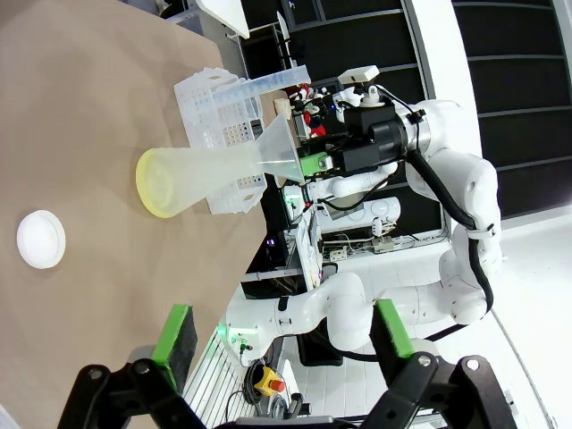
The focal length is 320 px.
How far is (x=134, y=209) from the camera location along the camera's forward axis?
15.72 inches

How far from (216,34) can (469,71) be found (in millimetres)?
3291

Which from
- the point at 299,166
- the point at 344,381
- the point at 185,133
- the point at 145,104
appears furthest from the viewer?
the point at 344,381

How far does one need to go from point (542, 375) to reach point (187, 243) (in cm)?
329.8

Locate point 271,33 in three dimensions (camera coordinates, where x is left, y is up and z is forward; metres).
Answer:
(0.177, 2.461, 3.777)

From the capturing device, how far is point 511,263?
12.028ft

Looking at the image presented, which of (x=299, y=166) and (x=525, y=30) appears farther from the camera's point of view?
(x=525, y=30)

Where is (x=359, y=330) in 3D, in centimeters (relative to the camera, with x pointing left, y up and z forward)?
(-18.4, -27.0, 74.9)

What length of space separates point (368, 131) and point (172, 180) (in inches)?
10.94

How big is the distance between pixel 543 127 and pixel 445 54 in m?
1.960

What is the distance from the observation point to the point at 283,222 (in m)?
1.988

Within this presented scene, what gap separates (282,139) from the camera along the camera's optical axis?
384mm

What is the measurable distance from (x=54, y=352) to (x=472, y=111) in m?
4.721

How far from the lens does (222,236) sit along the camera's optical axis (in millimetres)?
669

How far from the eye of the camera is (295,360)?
10.461 feet

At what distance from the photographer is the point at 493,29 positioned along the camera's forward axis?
10.490ft

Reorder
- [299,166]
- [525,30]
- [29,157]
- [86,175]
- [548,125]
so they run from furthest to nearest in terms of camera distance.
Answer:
[548,125] → [525,30] → [299,166] → [86,175] → [29,157]

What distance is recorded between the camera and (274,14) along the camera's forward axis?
3.830 m

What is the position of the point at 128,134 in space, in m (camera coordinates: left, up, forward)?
(0.218, 0.120, 0.405)

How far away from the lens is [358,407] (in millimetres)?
2466

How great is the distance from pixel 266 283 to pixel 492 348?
2342mm

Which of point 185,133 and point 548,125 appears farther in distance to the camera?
point 548,125

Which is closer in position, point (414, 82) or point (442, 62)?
point (442, 62)
